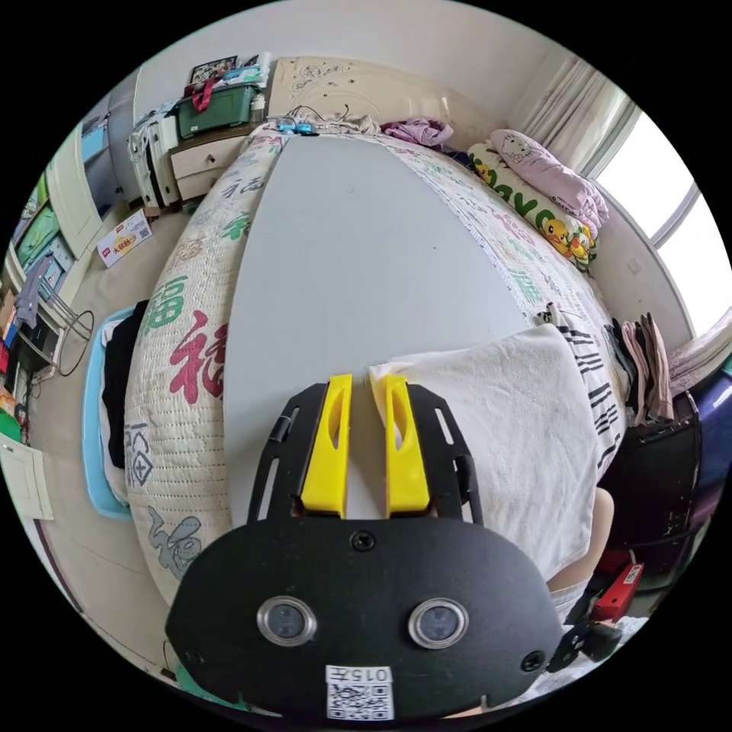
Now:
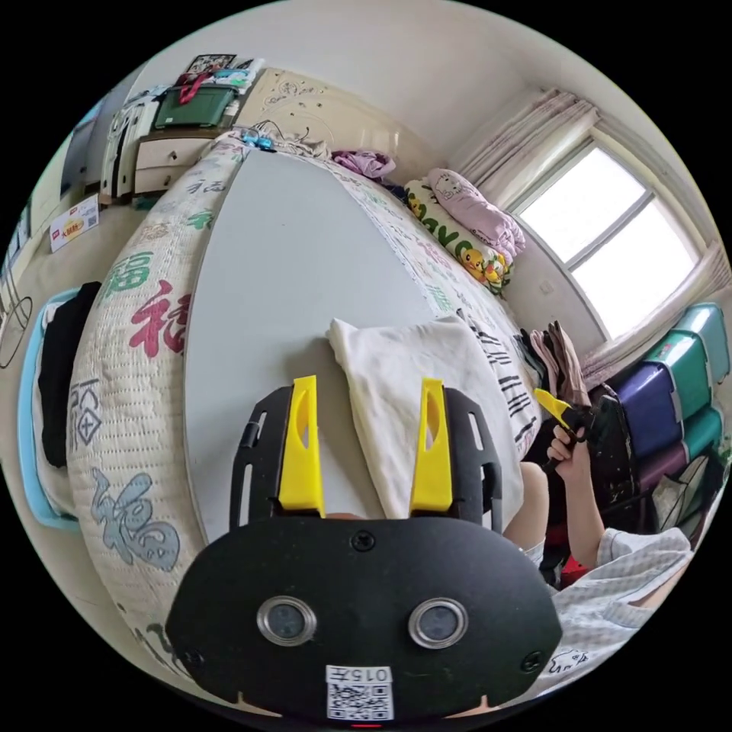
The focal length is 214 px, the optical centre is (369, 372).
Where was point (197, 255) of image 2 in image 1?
[233, 273]
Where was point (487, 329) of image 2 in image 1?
[578, 322]
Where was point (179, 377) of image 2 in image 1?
[220, 422]
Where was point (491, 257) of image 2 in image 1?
[576, 229]
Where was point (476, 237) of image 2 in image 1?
[556, 205]
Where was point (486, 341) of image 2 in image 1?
[578, 341]
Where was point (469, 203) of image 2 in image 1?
[542, 166]
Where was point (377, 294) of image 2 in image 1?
[451, 294]
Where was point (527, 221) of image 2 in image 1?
[606, 187]
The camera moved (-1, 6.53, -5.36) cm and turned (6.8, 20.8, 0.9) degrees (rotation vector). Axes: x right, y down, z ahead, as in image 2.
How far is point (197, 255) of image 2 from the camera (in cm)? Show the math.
Same point in image 1: (233, 273)
Lens distortion: too large to triangulate
Depth ≈ 22.8 cm
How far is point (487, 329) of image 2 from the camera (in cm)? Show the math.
Same point in image 1: (578, 322)
Lens distortion: too large to triangulate
Depth ≈ 64.7 cm
